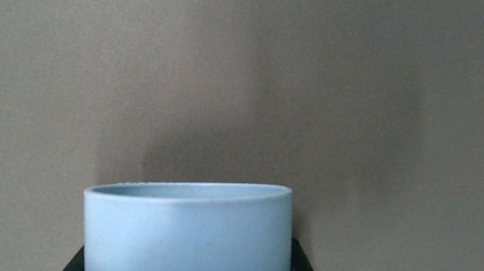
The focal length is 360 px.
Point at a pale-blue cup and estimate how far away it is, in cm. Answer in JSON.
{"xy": [187, 260], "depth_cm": 9.6}
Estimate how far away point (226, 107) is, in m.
0.176
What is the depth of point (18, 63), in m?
0.180
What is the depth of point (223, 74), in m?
0.177
